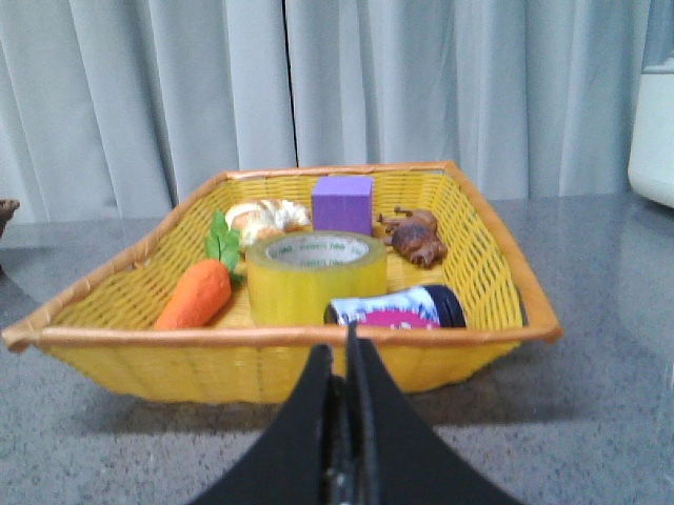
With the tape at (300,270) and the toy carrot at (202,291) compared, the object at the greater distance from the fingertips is the toy carrot.
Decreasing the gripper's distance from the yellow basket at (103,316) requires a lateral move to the left.
